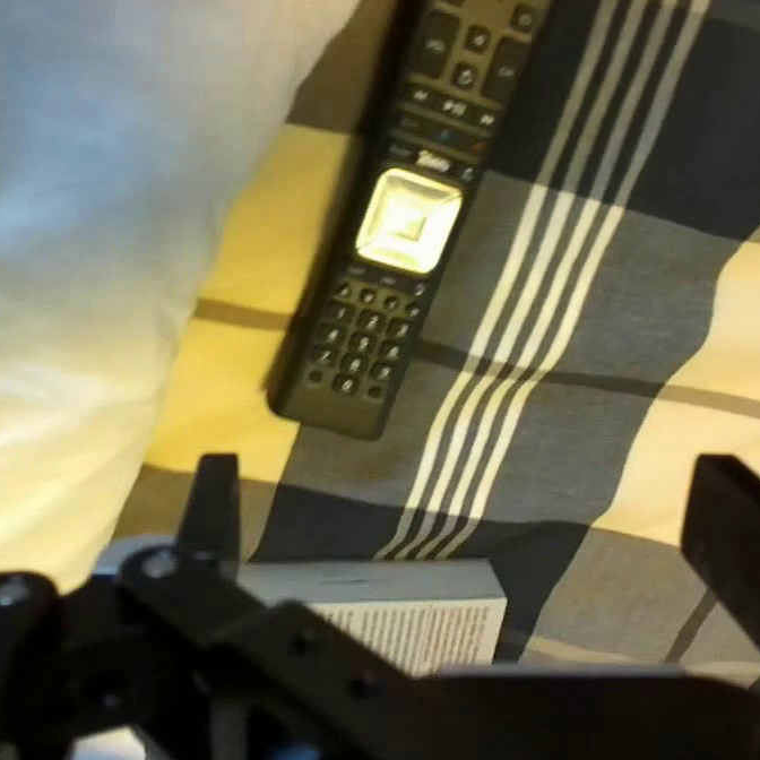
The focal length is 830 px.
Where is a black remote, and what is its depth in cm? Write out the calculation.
Position in the image: (359, 326)
Edge pixels: (359, 180), (462, 221)
Apparent span = √((462 - 359)² + (221 - 180)²) = 111 px
True span ≈ 4.2 cm
Distance = focal length · true span / apparent span = 830 · 4.2 / 111 = 31.4 cm
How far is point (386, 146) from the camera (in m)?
0.29
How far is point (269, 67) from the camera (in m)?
0.24
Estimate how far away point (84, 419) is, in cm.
28.9
